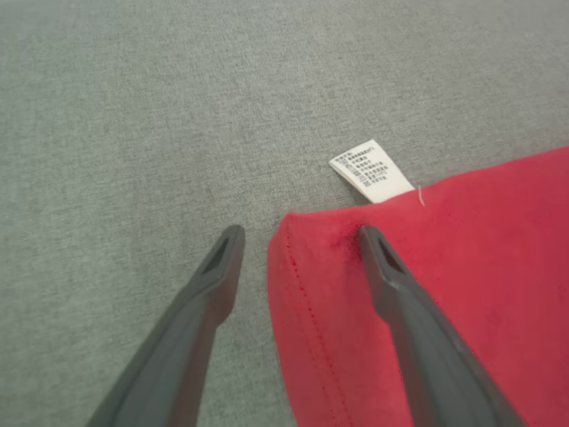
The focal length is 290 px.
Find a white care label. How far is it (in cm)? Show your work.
Location: (372, 172)
Edge pixels: (350, 149), (390, 197)
Size in pixels = sqrt((390 - 350)^2 + (197 - 149)^2) = 62 px
True size ≈ 2.9 cm
Depth = focal length * true size / size in pixels = 290 * 2.9 / 62 = 13.6 cm
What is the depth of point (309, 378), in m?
0.102
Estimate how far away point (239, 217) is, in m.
0.114
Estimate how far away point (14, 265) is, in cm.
9.8
